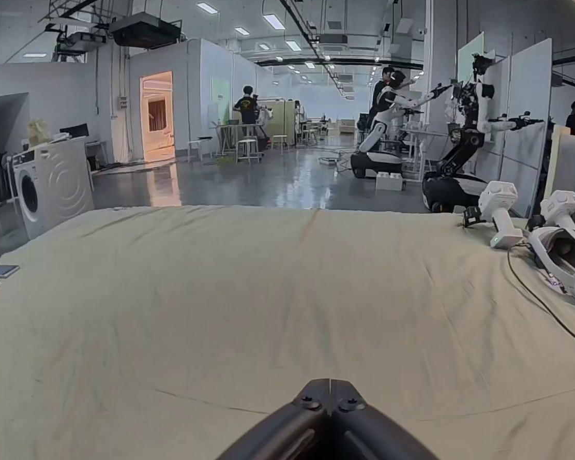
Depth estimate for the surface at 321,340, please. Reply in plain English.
The depth of the surface at 321,340 is 1.3 feet.
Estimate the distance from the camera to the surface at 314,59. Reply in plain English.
Seen from the camera, the surface at 314,59 lies at a depth of 20.2 feet.
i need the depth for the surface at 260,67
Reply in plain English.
The distance between the lens and the surface at 260,67 is 21.2 feet.
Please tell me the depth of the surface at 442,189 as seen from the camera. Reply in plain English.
Relative to the camera, the surface at 442,189 sits at a depth of 7.4 feet.
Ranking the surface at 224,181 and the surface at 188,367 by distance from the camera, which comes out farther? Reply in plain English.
In this photo, of the surface at 224,181 and the surface at 188,367, the more distant one is the surface at 224,181.
